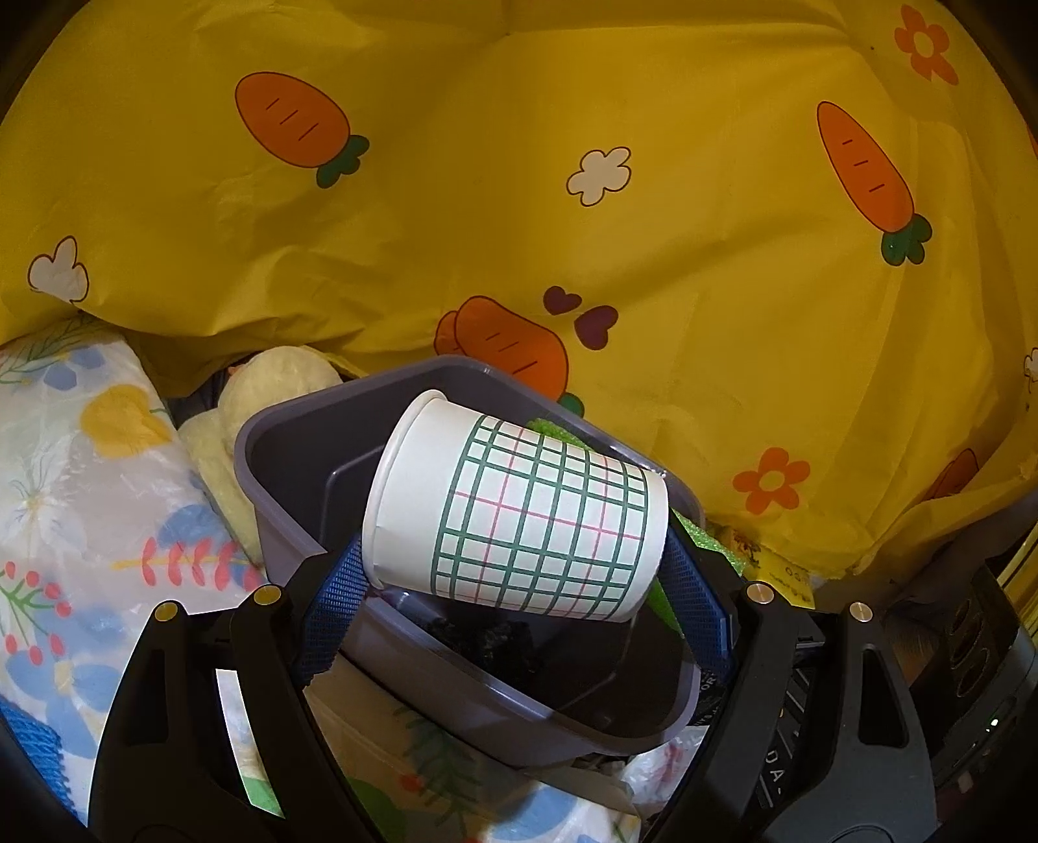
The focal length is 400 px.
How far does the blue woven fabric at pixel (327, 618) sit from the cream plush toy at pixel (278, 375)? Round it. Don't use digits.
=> Twenty-seven centimetres
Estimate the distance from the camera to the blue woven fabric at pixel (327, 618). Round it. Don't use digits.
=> Eight centimetres
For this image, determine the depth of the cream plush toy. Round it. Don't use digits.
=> Twenty-nine centimetres
